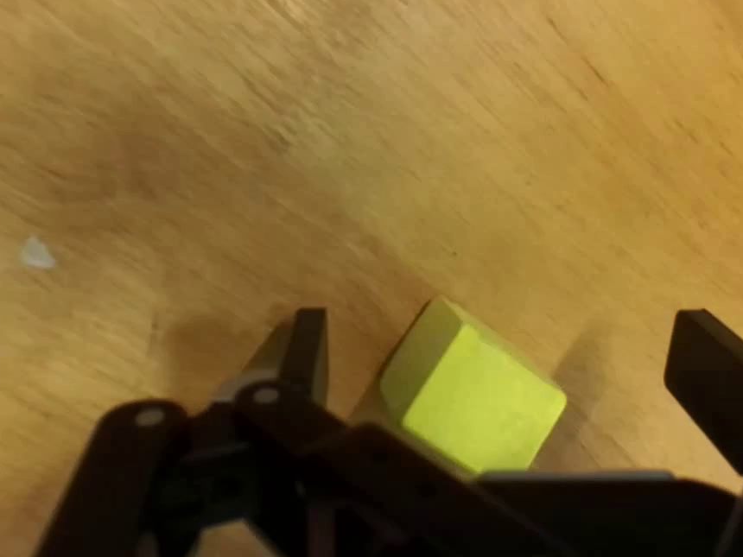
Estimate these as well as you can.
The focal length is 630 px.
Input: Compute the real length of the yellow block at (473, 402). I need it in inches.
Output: 1.8 inches
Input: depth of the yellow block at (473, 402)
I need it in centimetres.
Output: 15.8 centimetres
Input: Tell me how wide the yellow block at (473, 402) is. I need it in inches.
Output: 1.2 inches
